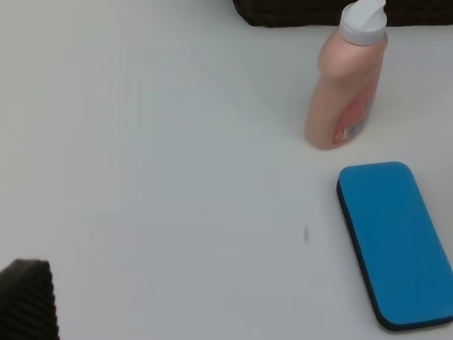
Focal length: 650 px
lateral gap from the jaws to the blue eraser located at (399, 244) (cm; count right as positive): +9.4
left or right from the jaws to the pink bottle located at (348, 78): right
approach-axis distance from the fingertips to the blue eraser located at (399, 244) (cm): 24.6
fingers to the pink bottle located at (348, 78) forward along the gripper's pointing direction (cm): 28.7
